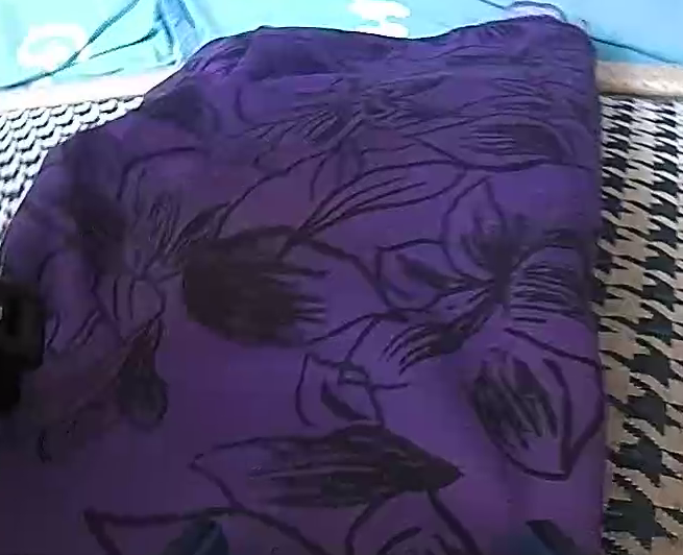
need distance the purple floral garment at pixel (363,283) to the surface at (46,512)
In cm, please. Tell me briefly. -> Roughly 11.3cm in a straight line.
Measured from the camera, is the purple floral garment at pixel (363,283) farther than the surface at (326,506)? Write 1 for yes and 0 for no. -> 1
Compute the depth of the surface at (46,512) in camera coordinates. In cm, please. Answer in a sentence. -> That's 17.5cm.
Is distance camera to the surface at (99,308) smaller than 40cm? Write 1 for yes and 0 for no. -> 1
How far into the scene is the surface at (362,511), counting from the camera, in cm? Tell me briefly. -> 16.3cm or so.
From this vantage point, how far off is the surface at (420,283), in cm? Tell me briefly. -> About 23.1cm.
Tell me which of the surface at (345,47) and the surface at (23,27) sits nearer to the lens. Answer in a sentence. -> The surface at (345,47) is nearer.
